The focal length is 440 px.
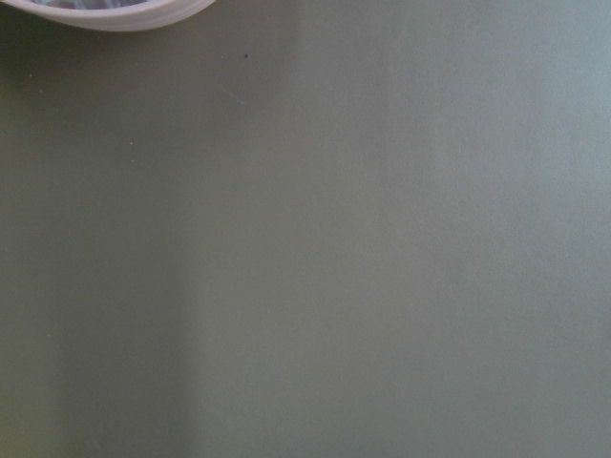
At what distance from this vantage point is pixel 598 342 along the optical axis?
33.5 centimetres

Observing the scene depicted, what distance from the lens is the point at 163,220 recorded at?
30.3cm

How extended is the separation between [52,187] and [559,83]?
362mm

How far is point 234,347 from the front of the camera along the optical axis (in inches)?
12.34

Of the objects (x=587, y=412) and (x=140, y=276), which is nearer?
(x=140, y=276)

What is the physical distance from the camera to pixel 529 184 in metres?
0.321

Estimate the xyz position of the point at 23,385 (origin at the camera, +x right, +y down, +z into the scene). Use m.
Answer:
(-0.196, 0.109, 0.304)

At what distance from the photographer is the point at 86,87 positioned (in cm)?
29.3

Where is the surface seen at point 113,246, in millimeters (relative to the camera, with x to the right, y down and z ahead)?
(-132, 13, 302)

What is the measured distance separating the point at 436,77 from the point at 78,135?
0.248 m

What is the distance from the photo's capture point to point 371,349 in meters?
0.321

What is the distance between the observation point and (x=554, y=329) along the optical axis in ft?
1.087

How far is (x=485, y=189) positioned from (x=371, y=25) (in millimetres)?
141

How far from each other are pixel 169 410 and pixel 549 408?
28.3cm

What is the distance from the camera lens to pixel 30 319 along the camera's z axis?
0.987 feet

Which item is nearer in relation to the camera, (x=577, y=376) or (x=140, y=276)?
(x=140, y=276)

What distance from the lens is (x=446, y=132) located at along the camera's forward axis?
31.4 centimetres

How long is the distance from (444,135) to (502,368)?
179 millimetres

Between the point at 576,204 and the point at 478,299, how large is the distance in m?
0.100

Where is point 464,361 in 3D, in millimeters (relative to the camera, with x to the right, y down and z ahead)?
(117, 99, 327)

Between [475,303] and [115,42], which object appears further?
[475,303]
